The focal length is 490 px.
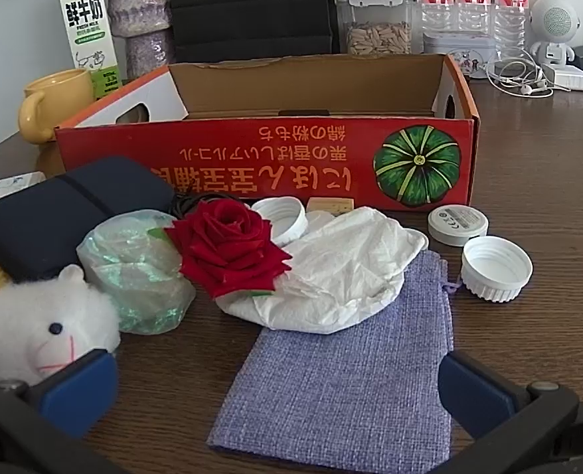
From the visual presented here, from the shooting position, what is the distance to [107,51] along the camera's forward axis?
739 mm

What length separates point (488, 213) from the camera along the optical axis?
13.30 inches

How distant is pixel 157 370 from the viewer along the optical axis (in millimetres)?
235

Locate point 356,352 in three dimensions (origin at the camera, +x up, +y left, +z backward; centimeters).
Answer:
(-5.6, -3.2, -23.4)

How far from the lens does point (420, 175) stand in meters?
0.327

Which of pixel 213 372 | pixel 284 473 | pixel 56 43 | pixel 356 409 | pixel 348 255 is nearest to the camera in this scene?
pixel 284 473

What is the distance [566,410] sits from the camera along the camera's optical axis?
0.075 m

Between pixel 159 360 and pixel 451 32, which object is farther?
pixel 451 32

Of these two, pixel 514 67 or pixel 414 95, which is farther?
pixel 514 67

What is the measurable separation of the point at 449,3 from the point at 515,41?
0.127 metres

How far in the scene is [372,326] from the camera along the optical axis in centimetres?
24.7

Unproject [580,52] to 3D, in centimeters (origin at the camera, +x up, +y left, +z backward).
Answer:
(30.8, -48.7, -68.6)

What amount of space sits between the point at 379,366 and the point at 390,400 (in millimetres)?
25

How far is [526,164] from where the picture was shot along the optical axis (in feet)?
1.330

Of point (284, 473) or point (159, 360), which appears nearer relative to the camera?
point (284, 473)

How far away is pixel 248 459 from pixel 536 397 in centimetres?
13.6

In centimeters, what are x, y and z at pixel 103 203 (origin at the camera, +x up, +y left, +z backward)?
(2.1, 11.7, -29.3)

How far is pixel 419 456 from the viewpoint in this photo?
17.5cm

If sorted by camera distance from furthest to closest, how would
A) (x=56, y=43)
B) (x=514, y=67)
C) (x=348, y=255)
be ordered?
(x=56, y=43) → (x=514, y=67) → (x=348, y=255)

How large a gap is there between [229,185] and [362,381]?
19.6cm

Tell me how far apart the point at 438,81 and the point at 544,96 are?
20.3 cm

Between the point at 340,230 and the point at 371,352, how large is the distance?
0.086 meters

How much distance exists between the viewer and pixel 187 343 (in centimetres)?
25.0
